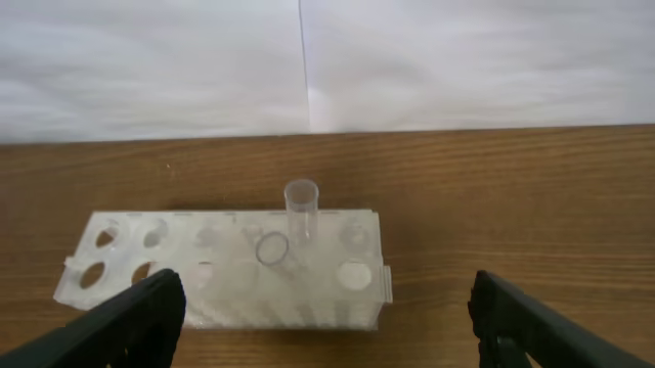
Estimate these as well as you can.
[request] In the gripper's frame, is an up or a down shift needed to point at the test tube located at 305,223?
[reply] Down
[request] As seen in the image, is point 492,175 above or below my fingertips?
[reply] Above
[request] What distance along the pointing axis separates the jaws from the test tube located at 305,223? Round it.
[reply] 0.08 m
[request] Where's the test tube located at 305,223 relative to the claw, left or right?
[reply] Left
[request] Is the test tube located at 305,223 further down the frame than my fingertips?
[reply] No
